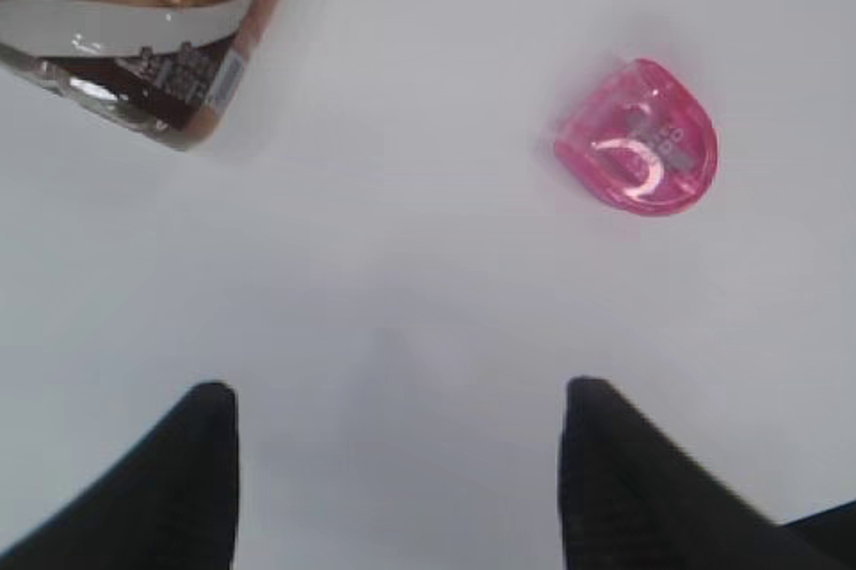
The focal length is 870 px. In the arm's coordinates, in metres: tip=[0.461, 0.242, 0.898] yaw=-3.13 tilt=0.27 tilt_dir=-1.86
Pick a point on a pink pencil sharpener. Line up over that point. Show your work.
Pink pencil sharpener: at (636, 139)
Spot straight below the gripper: (357, 272)
Offset right in the image ≈ 0.075 m
Offset up in the image ≈ 0.039 m
Image right, in the arm's axes = (cos(yaw), sin(yaw)) = (cos(-3.13), sin(-3.13)) = (-1.000, -0.012)
Image up, in the arm's axes = (-sin(yaw), cos(yaw)) = (0.012, -1.000)
Move = offset right × image right + offset up × image up = 0.075 × (-1.000, -0.012) + 0.039 × (0.012, -1.000) = (-0.075, -0.040) m
Goal = tip + move = (0.461, 0.242) + (-0.075, -0.040) = (0.386, 0.202) m
Length of the move = √((-0.075)² + (-0.040)²) = 0.085 m
Lined up before moving (within 0.02 m)? 0.085 ≥ 0.02, so no
